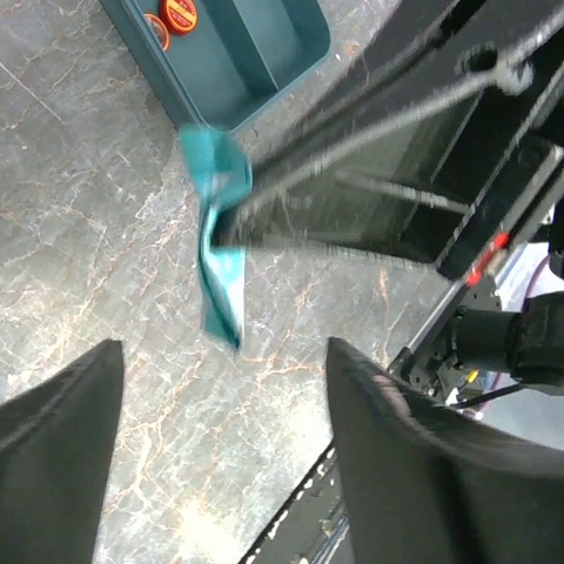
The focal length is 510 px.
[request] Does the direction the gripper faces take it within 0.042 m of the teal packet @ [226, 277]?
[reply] Yep.
